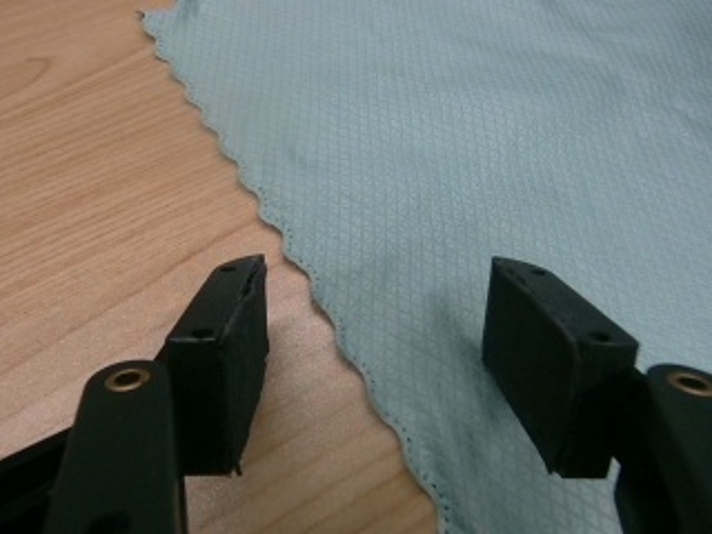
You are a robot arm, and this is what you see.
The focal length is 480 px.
* **point <579, 52> z distance from camera (millimetres):** 171
* **point <348, 27> or point <624, 359> in front:** point <624, 359>
* **depth margin point <572, 219> over point <72, 408> (millimetres):** 34
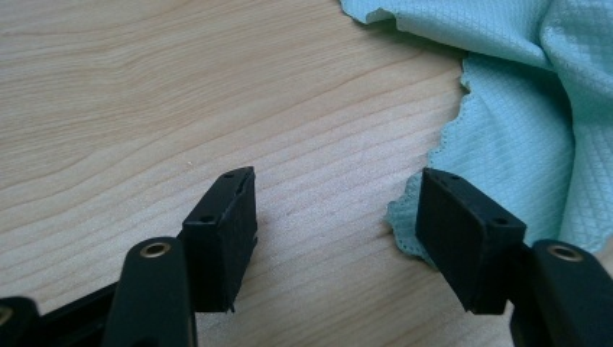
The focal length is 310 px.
* **point <567, 96> z distance from camera (millimetres):** 132
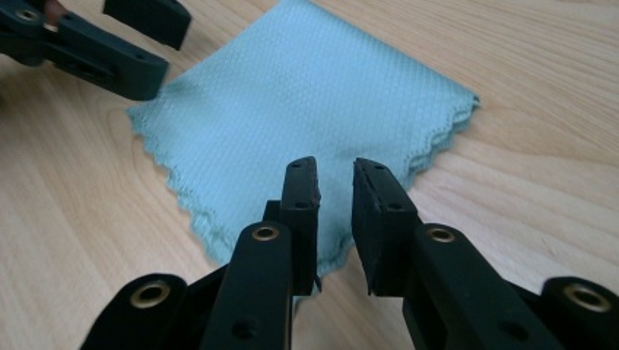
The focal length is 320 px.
* **point <308, 34> z distance from camera (millimetres):** 175
